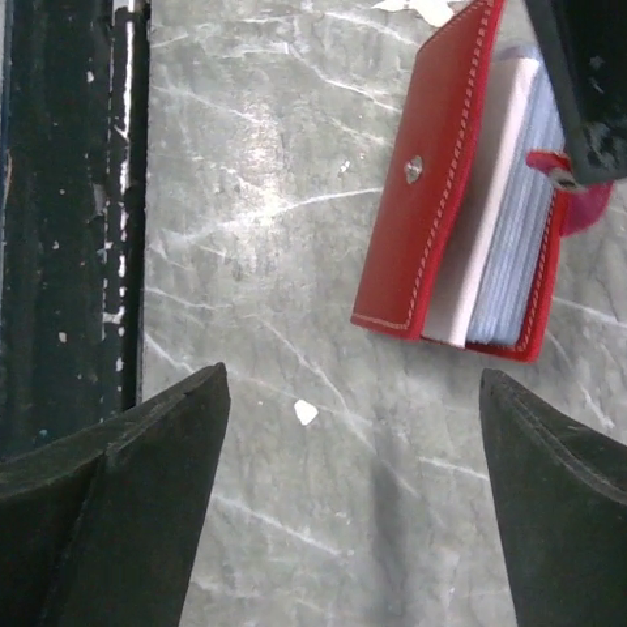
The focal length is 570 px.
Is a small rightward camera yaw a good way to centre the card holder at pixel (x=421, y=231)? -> yes
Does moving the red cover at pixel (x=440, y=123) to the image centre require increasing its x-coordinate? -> no
